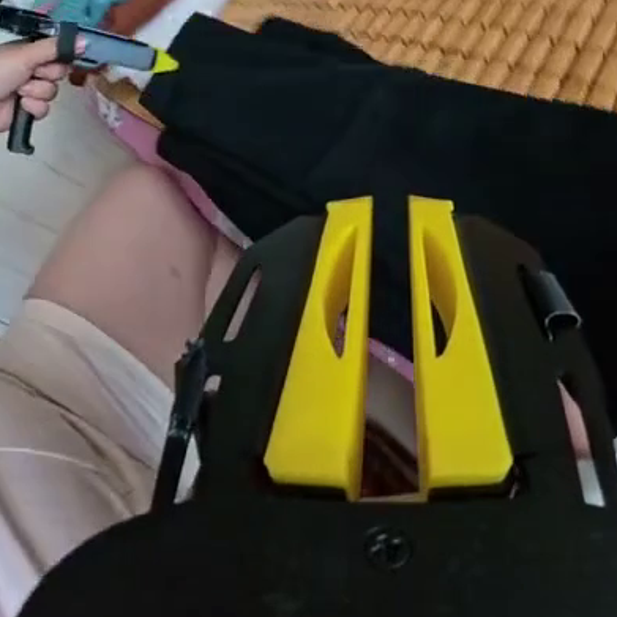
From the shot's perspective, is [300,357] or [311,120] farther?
[311,120]

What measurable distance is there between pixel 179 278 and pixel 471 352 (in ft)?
1.59

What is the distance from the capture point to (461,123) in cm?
30.4

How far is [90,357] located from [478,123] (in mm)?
392

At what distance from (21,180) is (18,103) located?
119.0cm

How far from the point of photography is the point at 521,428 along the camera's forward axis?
6.5 centimetres

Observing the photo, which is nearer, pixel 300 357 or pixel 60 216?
pixel 300 357

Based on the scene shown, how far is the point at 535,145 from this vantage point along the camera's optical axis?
27.0cm

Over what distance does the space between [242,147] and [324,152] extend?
94 mm

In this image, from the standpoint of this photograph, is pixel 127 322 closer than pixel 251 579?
No

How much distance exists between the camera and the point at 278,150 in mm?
390

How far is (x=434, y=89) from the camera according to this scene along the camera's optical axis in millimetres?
325

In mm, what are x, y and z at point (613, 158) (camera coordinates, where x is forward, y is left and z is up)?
(235, -203, 93)

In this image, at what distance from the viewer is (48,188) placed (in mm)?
1373

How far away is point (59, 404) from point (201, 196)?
339 millimetres

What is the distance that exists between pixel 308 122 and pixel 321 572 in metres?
0.39

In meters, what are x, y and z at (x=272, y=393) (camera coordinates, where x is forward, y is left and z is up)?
(0.077, 0.006, -0.015)

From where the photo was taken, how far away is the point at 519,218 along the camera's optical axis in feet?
0.88

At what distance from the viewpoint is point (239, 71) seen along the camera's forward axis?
0.43 meters

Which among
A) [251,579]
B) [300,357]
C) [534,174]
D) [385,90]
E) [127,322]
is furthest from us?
[127,322]

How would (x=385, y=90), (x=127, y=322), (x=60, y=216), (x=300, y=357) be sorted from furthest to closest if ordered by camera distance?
(x=60, y=216)
(x=127, y=322)
(x=385, y=90)
(x=300, y=357)

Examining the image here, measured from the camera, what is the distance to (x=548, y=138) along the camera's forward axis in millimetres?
265

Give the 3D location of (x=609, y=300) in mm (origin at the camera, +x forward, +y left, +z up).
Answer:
(223, -177, -3)
